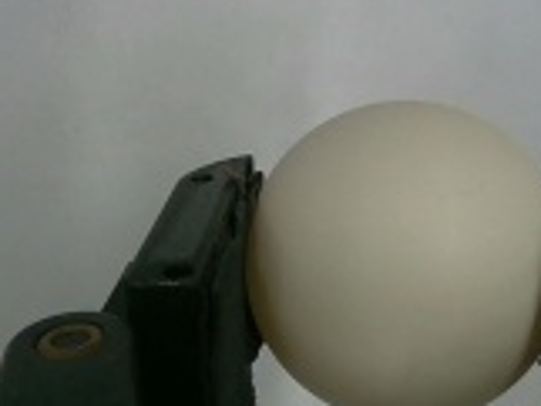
Depth-wise, pixel (x=253, y=58) or pixel (x=236, y=266): which comes first? -> Pixel (x=236, y=266).
camera to the white ball at (x=408, y=260) distance pls -> Approximately 69 mm.
Find the distance between pixel (x=310, y=290) and the camera. -> Approximately 73 mm.
distance from pixel (x=280, y=68) to the white ball at (x=408, y=260)? -> Approximately 127 mm.
Compare the depth of pixel (x=367, y=290) and pixel (x=280, y=68); which is closer to the camera? -> Pixel (x=367, y=290).
what's the real distance pixel (x=354, y=357) to pixel (x=310, y=290) -> Approximately 8 mm.
how far away is pixel (x=82, y=303) from the camera in this shot -> Approximately 185 mm.
how far is it pixel (x=367, y=290) to pixel (x=253, y=58) -> Approximately 128 mm.
